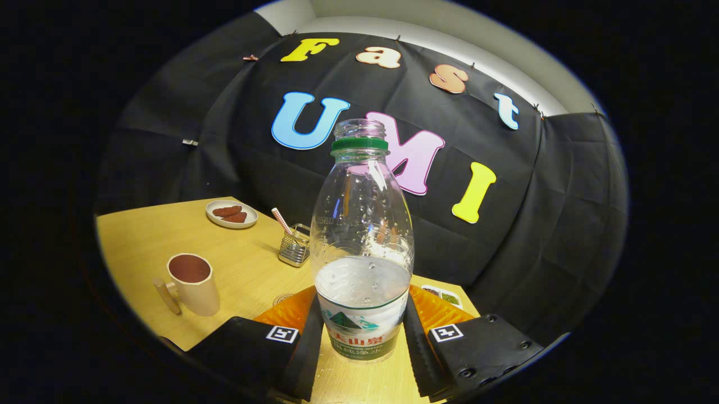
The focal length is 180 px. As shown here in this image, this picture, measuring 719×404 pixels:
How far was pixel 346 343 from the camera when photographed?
0.10m

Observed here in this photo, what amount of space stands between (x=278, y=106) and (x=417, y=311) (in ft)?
3.11

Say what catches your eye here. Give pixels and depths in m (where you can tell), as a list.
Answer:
- striped straw (282,221): 0.402 m
- beige cup (192,284)
- small round coaster (282,298)
- clear plastic bottle (362,241)
- wooden table (140,235)

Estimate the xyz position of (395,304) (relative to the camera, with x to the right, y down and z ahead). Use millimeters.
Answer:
(18, 64, 94)

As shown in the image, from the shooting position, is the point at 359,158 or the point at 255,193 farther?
the point at 255,193

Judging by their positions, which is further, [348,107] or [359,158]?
[348,107]

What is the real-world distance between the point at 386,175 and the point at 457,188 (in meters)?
0.69

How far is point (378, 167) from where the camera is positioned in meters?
0.10

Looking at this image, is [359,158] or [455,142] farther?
[455,142]

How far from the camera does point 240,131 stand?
0.68 metres

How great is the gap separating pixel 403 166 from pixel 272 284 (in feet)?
2.02

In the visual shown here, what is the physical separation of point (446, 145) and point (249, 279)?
82.8 cm

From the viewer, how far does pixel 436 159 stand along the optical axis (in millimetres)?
667

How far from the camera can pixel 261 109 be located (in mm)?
661

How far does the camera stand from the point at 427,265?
2.439 ft

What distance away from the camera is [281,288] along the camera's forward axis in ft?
1.11

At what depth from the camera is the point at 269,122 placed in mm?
672

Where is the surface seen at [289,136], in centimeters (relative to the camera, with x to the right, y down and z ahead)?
(-32.1, -35.4, 67.9)
